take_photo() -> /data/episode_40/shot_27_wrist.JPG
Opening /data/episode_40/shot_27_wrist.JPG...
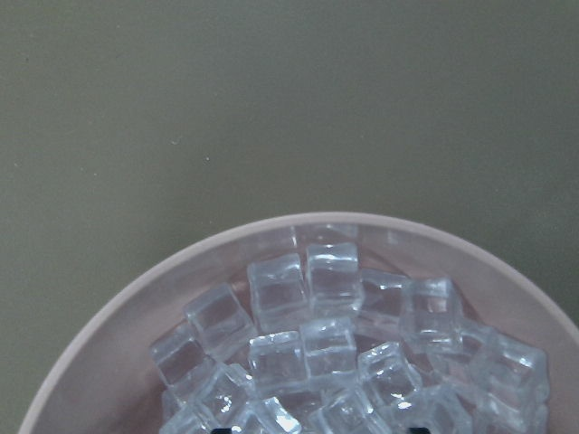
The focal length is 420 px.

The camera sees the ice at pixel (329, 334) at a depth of 17.0 cm.
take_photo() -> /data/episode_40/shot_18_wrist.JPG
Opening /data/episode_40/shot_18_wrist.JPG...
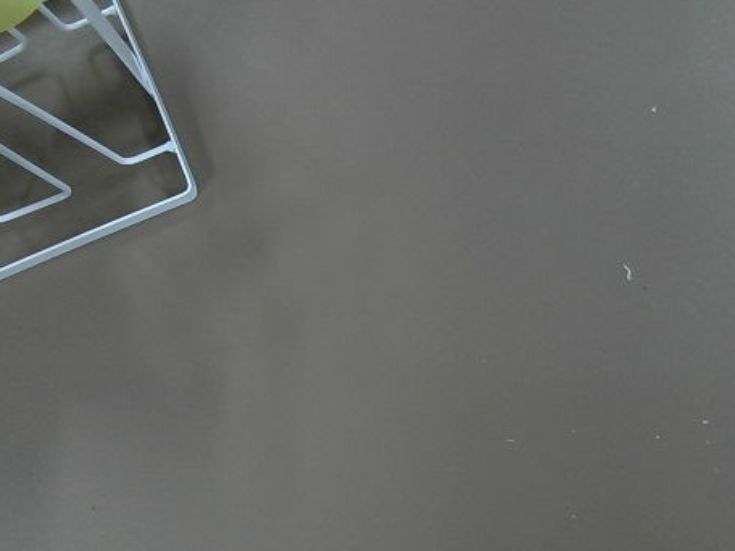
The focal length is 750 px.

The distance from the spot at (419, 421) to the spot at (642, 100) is 20.3 cm.
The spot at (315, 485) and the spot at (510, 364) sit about 11.6 cm from each other.
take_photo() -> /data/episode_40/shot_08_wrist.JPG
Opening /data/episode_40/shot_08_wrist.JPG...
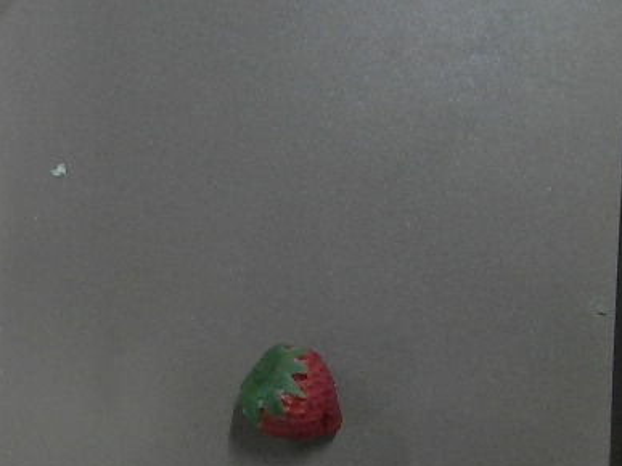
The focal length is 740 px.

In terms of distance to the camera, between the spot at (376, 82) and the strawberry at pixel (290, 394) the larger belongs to the spot at (376, 82).
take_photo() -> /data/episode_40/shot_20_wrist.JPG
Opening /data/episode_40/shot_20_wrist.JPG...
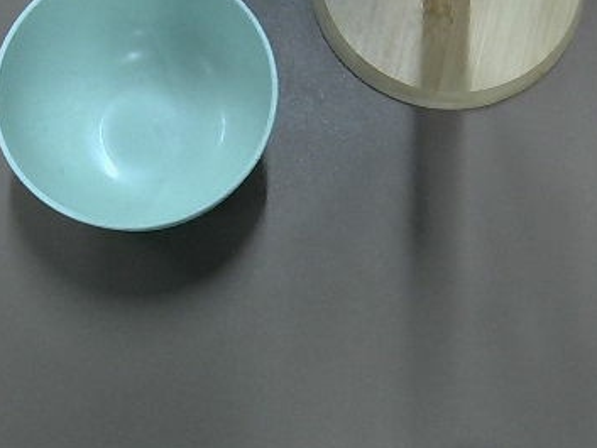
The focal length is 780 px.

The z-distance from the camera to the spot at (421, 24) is 43.0 cm.
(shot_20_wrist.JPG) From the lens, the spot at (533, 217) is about 41.8 cm away.
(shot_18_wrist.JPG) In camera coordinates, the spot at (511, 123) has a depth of 39.4 cm.
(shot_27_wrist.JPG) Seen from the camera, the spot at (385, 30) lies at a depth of 23.6 cm.
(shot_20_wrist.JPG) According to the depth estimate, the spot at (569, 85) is 43.6 cm from the camera.
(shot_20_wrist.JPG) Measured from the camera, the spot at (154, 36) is 41.2 cm away.
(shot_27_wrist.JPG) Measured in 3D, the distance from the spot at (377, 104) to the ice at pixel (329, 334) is 13.1 cm.
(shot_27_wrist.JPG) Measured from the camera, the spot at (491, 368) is 15.9 cm away.
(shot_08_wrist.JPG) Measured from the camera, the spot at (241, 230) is 27.5 cm away.
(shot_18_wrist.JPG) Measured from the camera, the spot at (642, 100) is 39.5 cm away.
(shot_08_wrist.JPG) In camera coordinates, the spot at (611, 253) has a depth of 27.4 cm.
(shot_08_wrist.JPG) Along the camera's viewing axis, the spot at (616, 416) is 26.4 cm out.
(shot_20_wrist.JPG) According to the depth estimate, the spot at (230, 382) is 39.1 cm from the camera.
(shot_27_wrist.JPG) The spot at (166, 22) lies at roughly 22.9 cm from the camera.
